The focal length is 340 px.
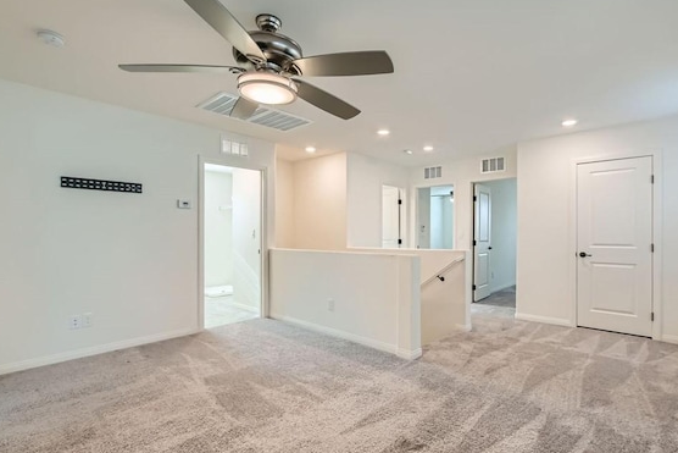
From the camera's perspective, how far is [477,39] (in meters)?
2.23

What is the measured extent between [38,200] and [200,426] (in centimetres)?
263

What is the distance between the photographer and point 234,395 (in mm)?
2536

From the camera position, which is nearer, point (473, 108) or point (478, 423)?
point (478, 423)

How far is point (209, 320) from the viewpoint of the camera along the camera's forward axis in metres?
4.77

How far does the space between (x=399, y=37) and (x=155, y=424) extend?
2930 millimetres

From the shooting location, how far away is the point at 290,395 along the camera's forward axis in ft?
8.26

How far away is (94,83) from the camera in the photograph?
311 cm

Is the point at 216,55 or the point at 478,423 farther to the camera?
the point at 216,55

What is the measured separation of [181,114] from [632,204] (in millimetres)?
5294

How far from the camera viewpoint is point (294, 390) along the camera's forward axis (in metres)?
2.59

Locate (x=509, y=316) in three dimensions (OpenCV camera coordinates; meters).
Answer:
(2.47, 1.31, 4.77)

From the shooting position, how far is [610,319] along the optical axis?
13.0 ft

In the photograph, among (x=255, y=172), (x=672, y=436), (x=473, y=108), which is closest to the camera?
(x=672, y=436)

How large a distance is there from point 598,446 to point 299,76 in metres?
2.80

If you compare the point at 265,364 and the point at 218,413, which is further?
the point at 265,364

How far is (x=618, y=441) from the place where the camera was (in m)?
1.86

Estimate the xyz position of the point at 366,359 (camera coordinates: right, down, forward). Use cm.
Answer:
(27, 126, 318)

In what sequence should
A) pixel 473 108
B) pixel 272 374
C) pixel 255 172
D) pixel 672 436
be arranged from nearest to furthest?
1. pixel 672 436
2. pixel 272 374
3. pixel 473 108
4. pixel 255 172

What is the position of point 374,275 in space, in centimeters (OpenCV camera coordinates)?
(39, 52, 354)

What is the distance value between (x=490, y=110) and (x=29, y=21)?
3.74 meters

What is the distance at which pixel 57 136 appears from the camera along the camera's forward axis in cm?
334

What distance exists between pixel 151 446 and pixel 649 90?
15.4ft
